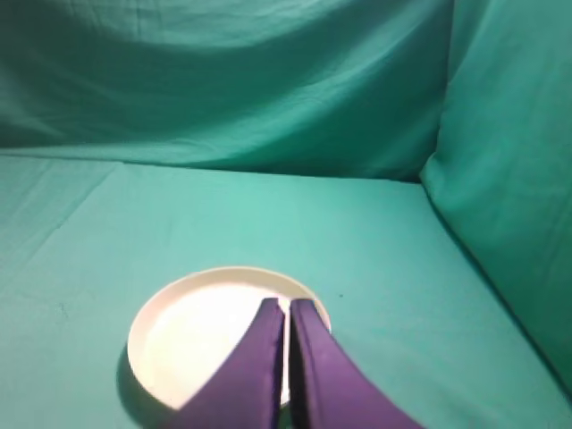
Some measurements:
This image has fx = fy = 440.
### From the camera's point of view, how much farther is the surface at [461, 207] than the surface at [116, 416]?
The surface at [461, 207] is more remote from the camera than the surface at [116, 416] by 23.2 cm.

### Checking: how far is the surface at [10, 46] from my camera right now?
The distance between the lens and the surface at [10, 46] is 72.6 cm.

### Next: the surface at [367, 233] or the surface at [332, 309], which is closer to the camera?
Of the surface at [367, 233] and the surface at [332, 309], the shallower in depth is the surface at [332, 309].

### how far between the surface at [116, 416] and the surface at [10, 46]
A straight line from the surface at [116, 416] to the surface at [10, 46] would be 65.1 cm long.

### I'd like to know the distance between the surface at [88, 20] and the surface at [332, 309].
The direct distance between the surface at [88, 20] and the surface at [332, 309] works out to 58.1 cm.

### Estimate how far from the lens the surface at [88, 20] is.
The estimated depth of the surface at [88, 20] from the camera is 69.1 cm.

